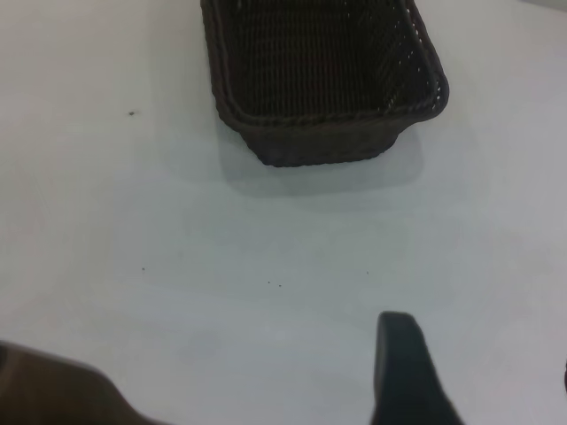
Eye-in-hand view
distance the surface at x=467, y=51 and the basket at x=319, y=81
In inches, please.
Around 7.5 inches, point to point.

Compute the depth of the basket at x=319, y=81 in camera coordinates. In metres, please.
0.576 metres or so.

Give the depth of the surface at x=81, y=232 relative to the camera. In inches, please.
Somewhere near 18.6 inches.

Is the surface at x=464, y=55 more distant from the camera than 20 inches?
Yes.

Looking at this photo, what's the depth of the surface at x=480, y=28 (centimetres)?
I'd say 65.4 centimetres.

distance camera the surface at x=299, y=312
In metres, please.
0.451 metres from the camera.

